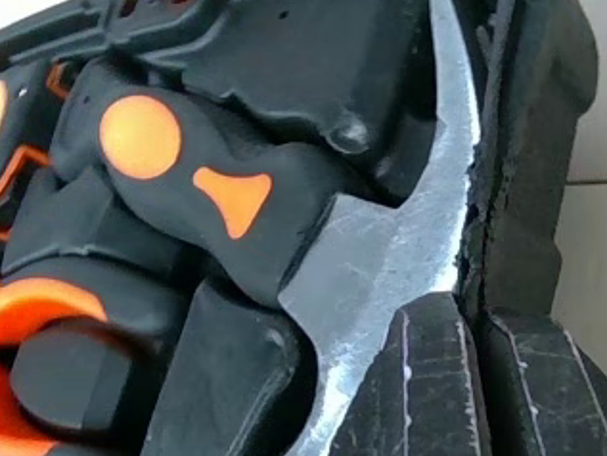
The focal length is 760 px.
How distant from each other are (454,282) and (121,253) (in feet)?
0.295

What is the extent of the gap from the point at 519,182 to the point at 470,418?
0.052 meters

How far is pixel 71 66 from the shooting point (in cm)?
24.4

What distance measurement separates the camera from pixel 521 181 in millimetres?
109

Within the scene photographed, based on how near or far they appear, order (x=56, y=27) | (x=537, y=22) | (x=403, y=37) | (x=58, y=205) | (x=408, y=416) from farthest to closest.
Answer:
(x=56, y=27) > (x=58, y=205) > (x=403, y=37) > (x=537, y=22) > (x=408, y=416)

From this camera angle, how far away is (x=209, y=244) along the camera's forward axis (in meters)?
0.151

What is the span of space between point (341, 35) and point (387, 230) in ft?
0.160

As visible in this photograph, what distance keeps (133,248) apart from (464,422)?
0.387 feet

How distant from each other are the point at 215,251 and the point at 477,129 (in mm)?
58

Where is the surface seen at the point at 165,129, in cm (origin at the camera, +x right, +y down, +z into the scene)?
(-2.8, -2.0, 16.6)

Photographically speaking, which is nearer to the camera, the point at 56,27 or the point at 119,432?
the point at 119,432

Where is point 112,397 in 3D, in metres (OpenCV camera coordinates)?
(-0.038, 0.034, 0.155)

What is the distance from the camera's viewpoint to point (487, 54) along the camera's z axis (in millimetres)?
127

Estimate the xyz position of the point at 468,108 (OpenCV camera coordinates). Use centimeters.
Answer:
(2.6, -1.9, 11.9)

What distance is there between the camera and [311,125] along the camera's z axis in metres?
0.146

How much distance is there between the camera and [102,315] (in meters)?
0.163

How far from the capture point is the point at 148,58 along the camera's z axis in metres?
0.198

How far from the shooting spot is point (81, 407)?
0.156 m

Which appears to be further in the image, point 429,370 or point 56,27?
point 56,27

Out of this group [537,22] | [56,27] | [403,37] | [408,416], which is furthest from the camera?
[56,27]

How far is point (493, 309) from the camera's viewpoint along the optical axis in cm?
9.6

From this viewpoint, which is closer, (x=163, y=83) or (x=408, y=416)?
(x=408, y=416)

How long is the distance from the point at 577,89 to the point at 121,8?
0.454 ft
